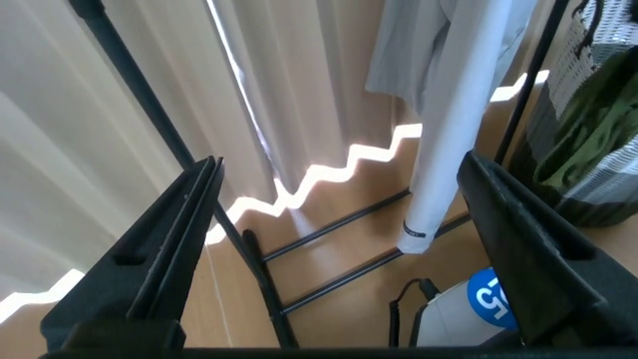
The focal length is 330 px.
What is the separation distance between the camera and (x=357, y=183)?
1.070 metres

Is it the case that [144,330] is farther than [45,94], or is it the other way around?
[45,94]

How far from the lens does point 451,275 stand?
2.780ft

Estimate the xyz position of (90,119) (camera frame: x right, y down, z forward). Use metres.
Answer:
(-0.468, -0.125, 0.674)

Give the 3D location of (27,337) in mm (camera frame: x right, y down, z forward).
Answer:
(-803, 443, 905)

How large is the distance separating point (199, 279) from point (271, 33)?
705 mm

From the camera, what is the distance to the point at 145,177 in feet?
2.735

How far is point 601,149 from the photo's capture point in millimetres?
559

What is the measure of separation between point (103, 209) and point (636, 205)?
1.303m

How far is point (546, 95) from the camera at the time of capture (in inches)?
30.61

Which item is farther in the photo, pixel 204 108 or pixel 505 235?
pixel 204 108

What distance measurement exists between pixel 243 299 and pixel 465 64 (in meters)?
0.795

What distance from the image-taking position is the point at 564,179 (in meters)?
0.640

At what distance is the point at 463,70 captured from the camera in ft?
1.146

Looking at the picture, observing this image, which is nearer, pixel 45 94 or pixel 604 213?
pixel 45 94

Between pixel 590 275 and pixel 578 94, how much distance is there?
65.0 cm

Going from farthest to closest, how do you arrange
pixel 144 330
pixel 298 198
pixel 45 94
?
1. pixel 298 198
2. pixel 45 94
3. pixel 144 330

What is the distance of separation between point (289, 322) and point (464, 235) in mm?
530

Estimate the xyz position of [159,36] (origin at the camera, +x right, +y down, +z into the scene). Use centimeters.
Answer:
(-31.2, -28.5, 64.8)

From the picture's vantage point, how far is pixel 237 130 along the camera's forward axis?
2.724 feet

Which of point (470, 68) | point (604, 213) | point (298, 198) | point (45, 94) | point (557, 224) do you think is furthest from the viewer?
point (298, 198)

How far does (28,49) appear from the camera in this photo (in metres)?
0.552

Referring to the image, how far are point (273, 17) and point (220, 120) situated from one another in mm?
273
